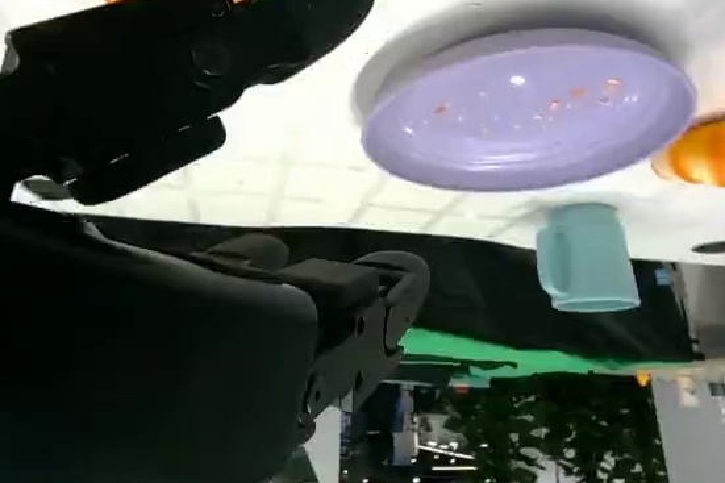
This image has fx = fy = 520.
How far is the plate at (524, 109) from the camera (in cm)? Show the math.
True span ≈ 18.9 cm
Opposite edges: (365, 119), (696, 100)
Apparent span = √((696 − 365)² + (119 − 100)²) = 332 px
Distance from the camera = focal length × true span ÷ apparent span = 520 × 18.9 ÷ 332 = 29.6 cm
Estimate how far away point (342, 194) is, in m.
0.490
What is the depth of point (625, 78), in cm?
29.5
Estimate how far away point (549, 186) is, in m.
0.386
